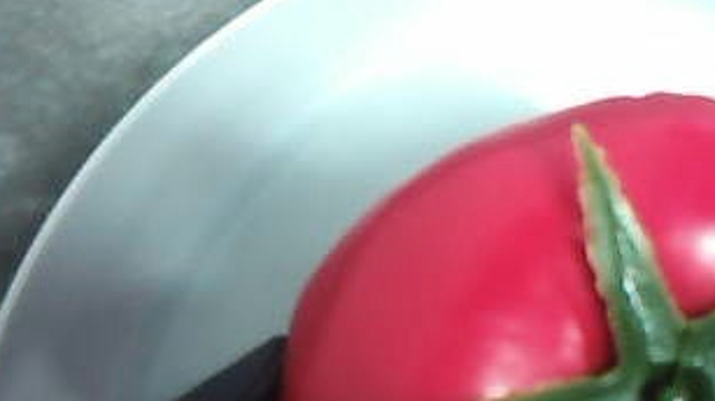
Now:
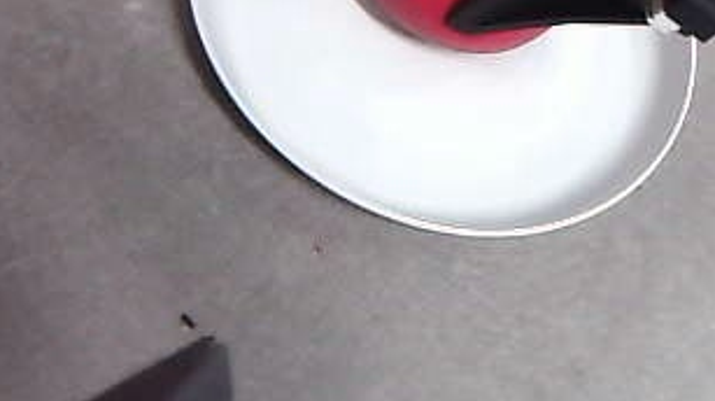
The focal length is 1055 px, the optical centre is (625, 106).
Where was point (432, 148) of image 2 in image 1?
out of view
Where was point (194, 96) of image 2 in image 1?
out of view
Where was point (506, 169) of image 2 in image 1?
out of view
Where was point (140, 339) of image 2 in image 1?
out of view
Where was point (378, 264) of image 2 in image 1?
out of view
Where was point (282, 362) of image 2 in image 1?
out of view
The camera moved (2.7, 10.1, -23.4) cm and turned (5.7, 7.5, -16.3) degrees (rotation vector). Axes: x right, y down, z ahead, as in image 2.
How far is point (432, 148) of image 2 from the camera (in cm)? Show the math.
Same point in image 1: out of view, so can't triangulate
Depth by eye ≈ 36.6 cm
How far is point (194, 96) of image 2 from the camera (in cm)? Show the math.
Same point in image 1: out of view, so can't triangulate
Depth by eye ≈ 34.1 cm
